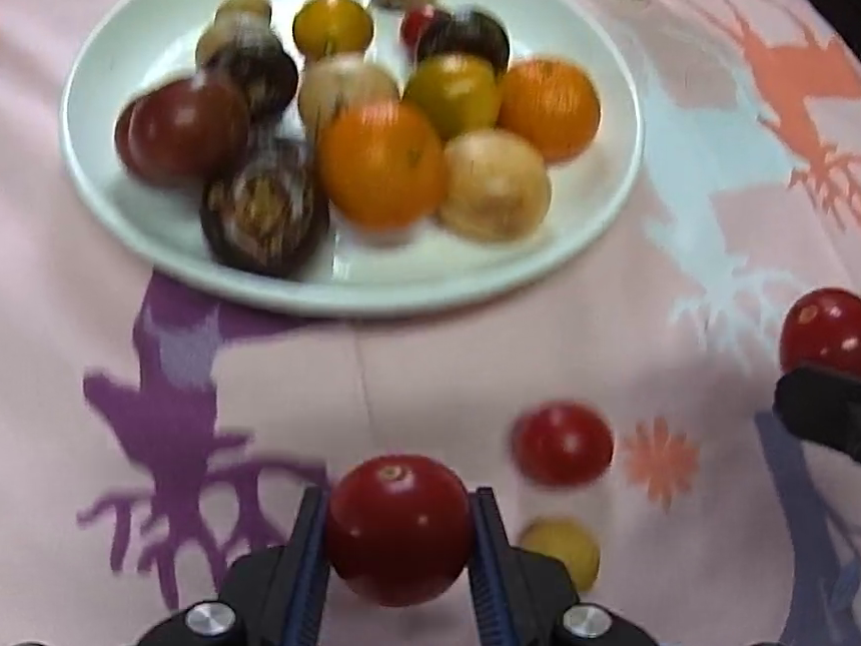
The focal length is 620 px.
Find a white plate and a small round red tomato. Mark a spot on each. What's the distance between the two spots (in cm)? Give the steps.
White plate: pixel (142, 43), depth ≈ 25.9 cm
Small round red tomato: pixel (397, 536), depth ≈ 10.3 cm
Difference in the image plane ≈ 22.2 cm
Depth difference = 25.9 - 10.3 = 15.6 cm
Straight-line distance = √(difference in the image plane² + depth difference²) = √(22.2² + 15.6²) = 27.1 cm
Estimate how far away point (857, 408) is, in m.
0.105
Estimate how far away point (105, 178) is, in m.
0.215
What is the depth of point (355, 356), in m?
0.216
